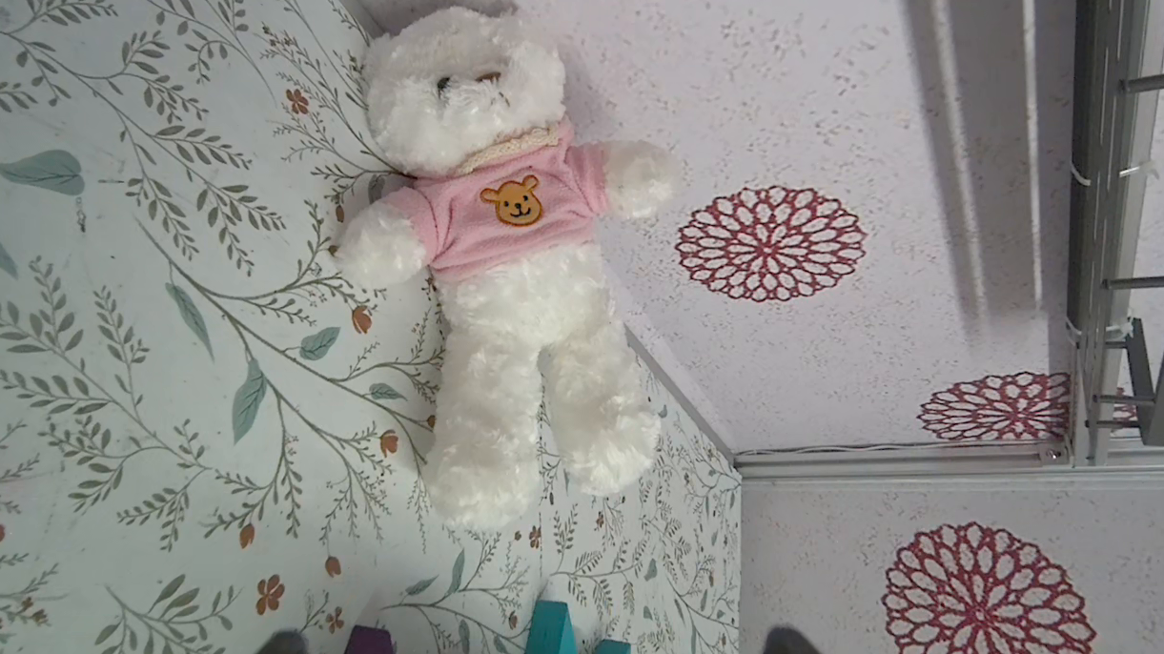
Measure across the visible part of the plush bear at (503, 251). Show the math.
Physical size ≈ 29.2 cm
Opposite edges: (487, 527), (517, 18)
Size in the image = √((517 − 487)² + (527 − 18)²) = 510 px
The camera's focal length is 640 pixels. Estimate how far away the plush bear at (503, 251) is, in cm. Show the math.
Depth = focal length × physical size / size in the image = 640 × 29.2 / 510 = 36.6 cm
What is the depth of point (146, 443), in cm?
28.0
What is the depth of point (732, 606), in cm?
79.7
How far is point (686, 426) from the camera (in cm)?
75.8
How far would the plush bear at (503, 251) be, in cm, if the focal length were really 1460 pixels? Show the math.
Depth = focal length × physical size / size in the image = 1460 × 29.2 / 510 = 83.6 cm
